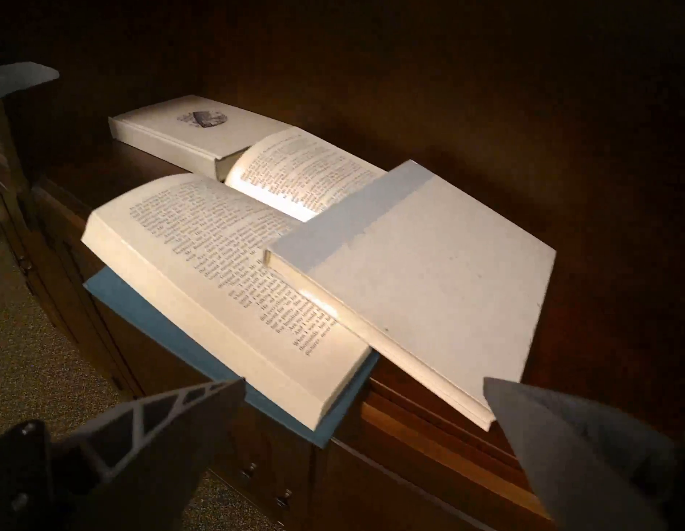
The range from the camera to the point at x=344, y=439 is 27.9cm.
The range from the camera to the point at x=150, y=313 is 26.9cm.
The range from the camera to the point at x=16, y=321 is 111.7cm.
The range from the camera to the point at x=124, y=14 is 44.9cm.
